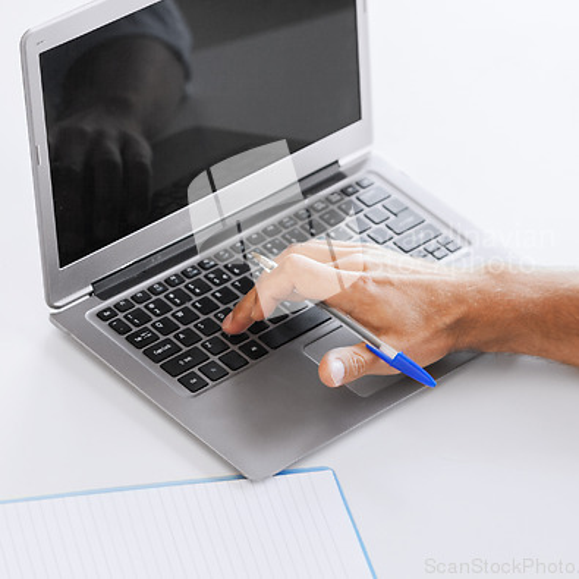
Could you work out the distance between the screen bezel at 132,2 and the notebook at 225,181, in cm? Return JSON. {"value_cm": 16.2}
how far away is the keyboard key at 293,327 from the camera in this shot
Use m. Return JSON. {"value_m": 1.258}
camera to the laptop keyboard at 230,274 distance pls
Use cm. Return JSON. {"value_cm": 129.4}
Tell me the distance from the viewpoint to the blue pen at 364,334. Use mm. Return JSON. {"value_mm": 1244}
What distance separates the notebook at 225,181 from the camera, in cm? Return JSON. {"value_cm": 132.4}
